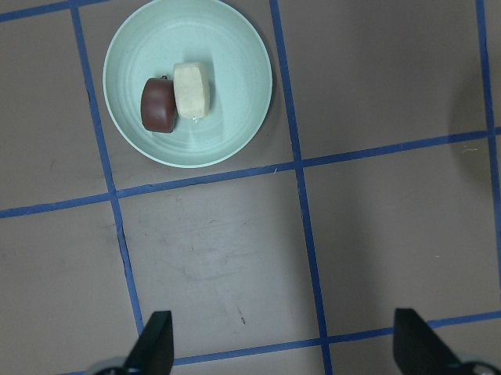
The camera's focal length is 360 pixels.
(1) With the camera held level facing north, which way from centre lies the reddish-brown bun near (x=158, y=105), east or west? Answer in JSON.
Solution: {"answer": "west"}
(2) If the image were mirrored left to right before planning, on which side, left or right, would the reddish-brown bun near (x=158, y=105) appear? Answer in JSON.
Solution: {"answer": "right"}
